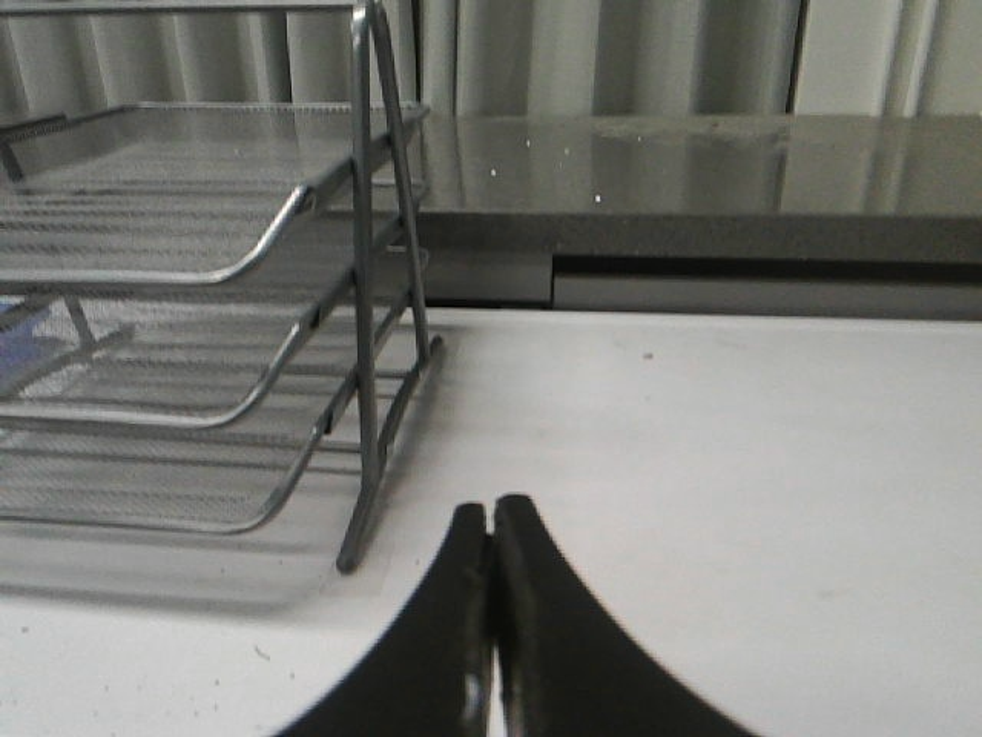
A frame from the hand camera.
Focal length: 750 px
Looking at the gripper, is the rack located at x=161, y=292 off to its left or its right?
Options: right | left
left
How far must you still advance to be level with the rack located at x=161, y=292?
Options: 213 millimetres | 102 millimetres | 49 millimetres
213 millimetres
